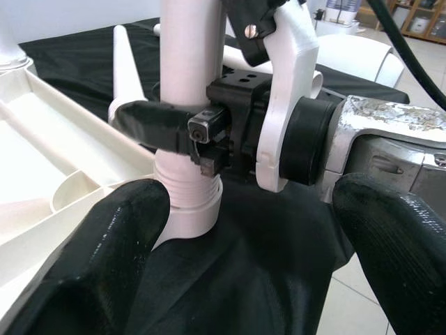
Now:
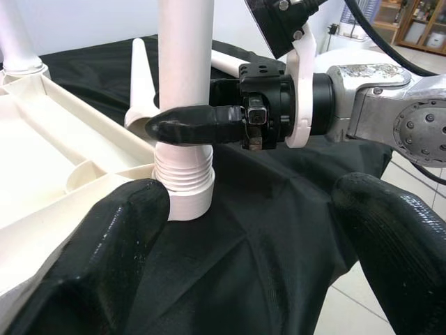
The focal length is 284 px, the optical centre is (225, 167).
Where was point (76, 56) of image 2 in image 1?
[54, 44]
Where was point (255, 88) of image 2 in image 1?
moved
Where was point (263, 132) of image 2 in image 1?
moved
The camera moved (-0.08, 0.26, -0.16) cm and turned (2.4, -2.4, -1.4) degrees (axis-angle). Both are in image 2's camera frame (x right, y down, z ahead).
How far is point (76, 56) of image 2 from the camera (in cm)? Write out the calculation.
Match in image 1: (54, 44)
Lens distortion: small
With the camera's turn undone = (54, 44) rotated by (-2.4, 2.4, 1.4) degrees = (75, 57)
Disparity in x = 75 - 76 = -1 px, too small to triangulate
Depth ≈ 47.7 cm
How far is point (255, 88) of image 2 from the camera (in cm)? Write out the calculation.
Match in image 1: it moved, so can't triangulate
Depth ≈ 18.7 cm
